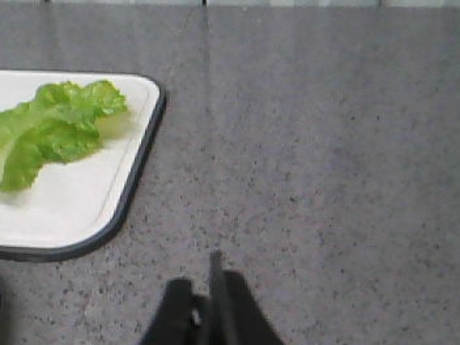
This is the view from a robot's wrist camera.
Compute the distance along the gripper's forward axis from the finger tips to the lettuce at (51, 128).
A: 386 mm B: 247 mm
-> A
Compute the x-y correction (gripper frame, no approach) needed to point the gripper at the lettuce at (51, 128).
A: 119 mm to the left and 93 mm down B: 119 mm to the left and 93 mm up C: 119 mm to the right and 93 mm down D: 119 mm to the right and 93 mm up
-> A
